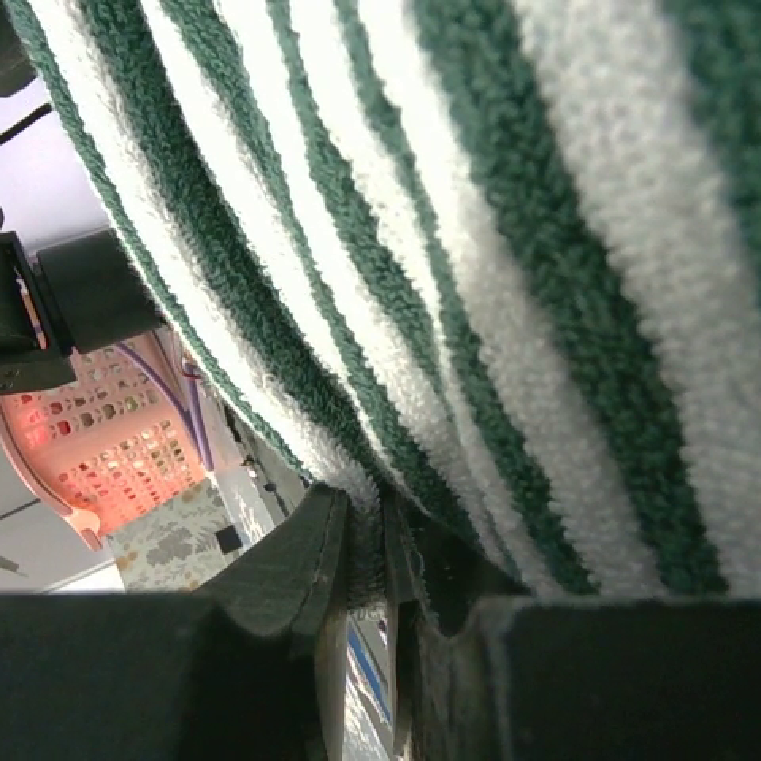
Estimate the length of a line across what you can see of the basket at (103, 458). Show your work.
Real span ≈ 16.0 cm
Edge pixels: (29, 486), (163, 396)
Span in pixels = √((163 - 29)² + (486 - 396)²) = 161 px
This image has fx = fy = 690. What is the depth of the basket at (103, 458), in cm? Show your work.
Distance from the camera = focal length × real span / span in pixels = 690 × 16.0 / 161 = 68.6 cm
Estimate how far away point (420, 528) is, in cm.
10.0
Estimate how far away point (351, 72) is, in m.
0.068
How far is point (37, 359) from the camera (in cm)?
35.1
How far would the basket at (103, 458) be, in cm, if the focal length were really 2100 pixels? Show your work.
Distance from the camera = focal length × real span / span in pixels = 2100 × 16.0 / 161 = 208.7 cm
